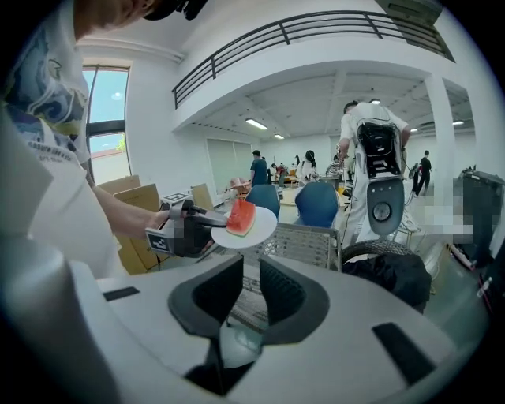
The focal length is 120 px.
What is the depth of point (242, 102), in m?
2.225
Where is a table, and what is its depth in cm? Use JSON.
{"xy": [304, 241], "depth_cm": 60.5}
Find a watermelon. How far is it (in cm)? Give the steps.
Pixel: (241, 217)
Opposite edges: (235, 234), (247, 202)
Span in the image = √((247 − 235)² + (234 − 202)²) = 34 px
Physical span ≈ 7.4 cm
Distance from the camera = focal length × physical span ÷ span in the image = 120 × 7.4 ÷ 34 = 26.1 cm
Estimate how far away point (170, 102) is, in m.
2.434
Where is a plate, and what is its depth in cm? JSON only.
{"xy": [253, 231], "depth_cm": 24.7}
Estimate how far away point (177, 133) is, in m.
2.865
